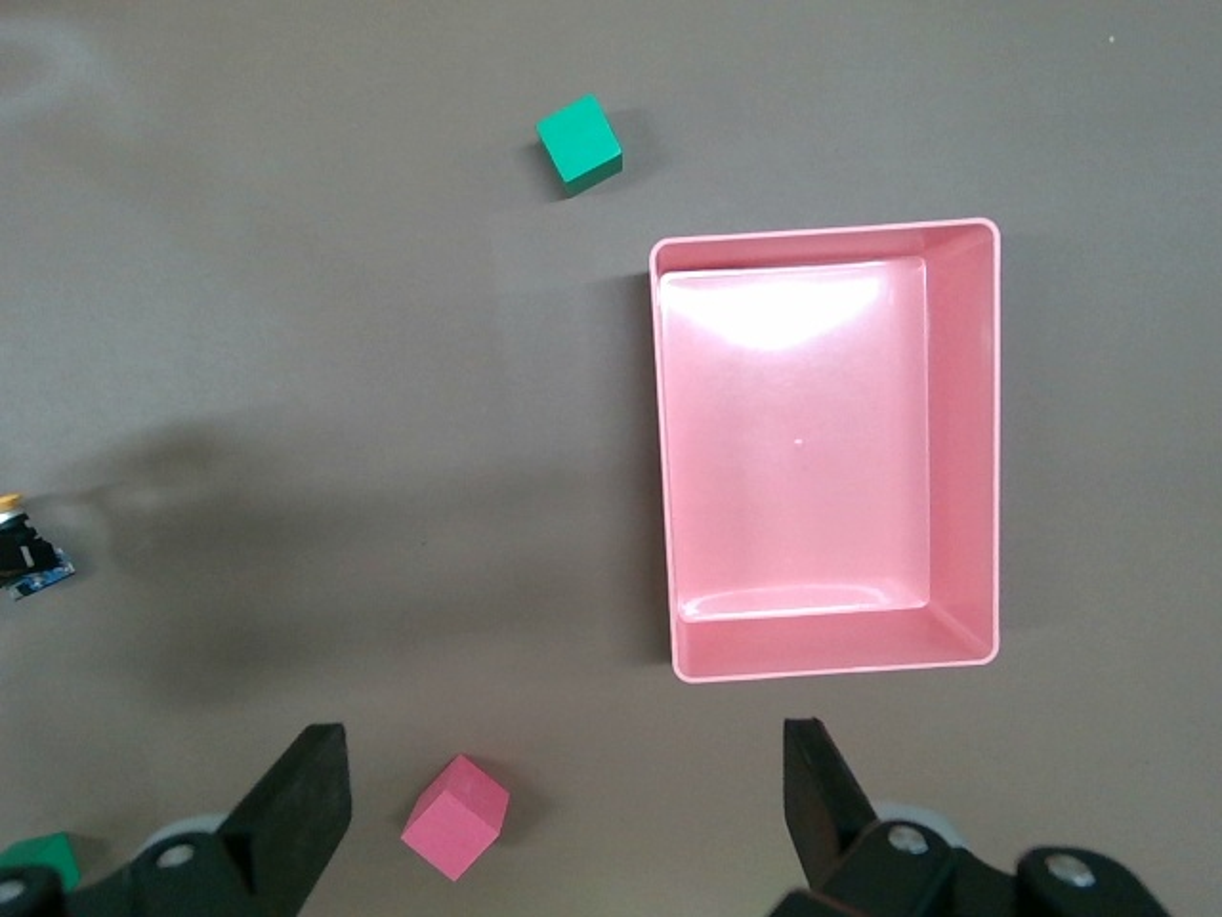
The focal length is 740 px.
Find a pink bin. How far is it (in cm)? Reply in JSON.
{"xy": [829, 358], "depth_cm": 61.2}
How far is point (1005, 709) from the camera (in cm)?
65.3
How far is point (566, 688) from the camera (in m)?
0.658
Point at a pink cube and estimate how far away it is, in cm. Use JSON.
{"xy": [455, 820], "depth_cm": 60.6}
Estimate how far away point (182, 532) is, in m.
0.644
